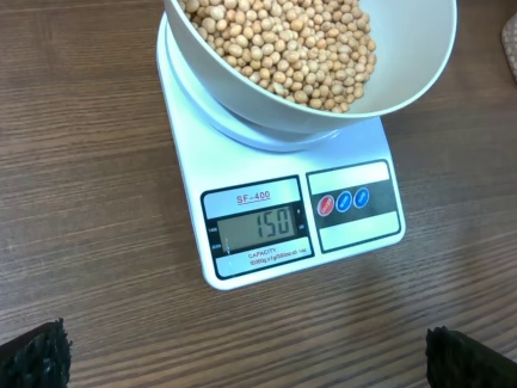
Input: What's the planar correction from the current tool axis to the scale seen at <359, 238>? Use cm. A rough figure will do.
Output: You'd move 7 cm right and 7 cm down.
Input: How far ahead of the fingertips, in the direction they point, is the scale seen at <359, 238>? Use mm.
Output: 165 mm along the approach axis.
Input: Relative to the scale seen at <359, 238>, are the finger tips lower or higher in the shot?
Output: In the shot, the finger tips appear lower than the scale seen at <359, 238>.
